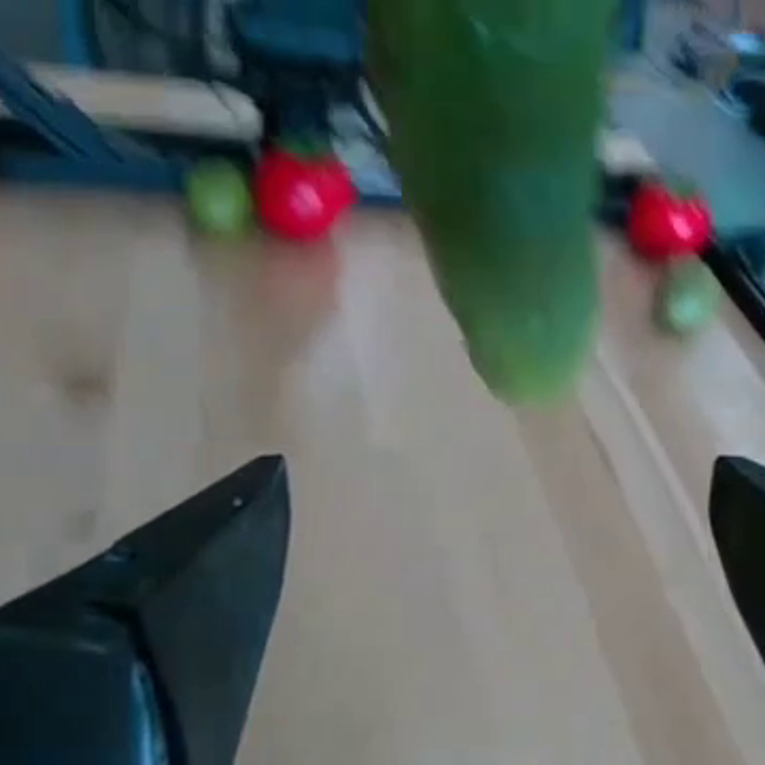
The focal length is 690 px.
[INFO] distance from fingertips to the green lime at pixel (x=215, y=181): 0.443m
